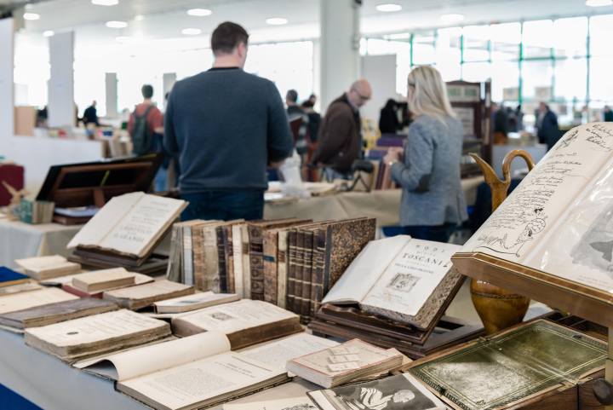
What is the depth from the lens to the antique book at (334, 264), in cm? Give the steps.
Opposite edges: (376, 219), (311, 298)
True size across the line of sight ≈ 24.6 cm
Size in pixels = √((376 − 311)² + (298 − 219)²) = 102 px
Focal length ≈ 710 px
Depth = focal length × true size / size in pixels = 710 × 24.6 / 102 = 171.2 cm
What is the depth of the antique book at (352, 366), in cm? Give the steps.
Opposite edges: (296, 376), (396, 350)
True size across the line of sight ≈ 18.9 cm
Size in pixels = √((396 − 296)² + (376 − 350)²) = 103 px
Depth = focal length × true size / size in pixels = 710 × 18.9 / 103 = 130.3 cm
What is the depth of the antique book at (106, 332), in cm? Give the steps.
Opposite edges: (35, 348), (165, 321)
True size across the line of sight ≈ 29.1 cm
Size in pixels = √((165 − 35)² + (348 − 321)²) = 133 px
Depth = focal length × true size / size in pixels = 710 × 29.1 / 133 = 155.3 cm
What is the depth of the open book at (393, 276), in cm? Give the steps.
Opposite edges: (322, 303), (460, 246)
True size across the line of sight ≈ 33.4 cm
Size in pixels = √((460 − 322)² + (303 − 246)²) = 149 px
Depth = focal length × true size / size in pixels = 710 × 33.4 / 149 = 159.2 cm
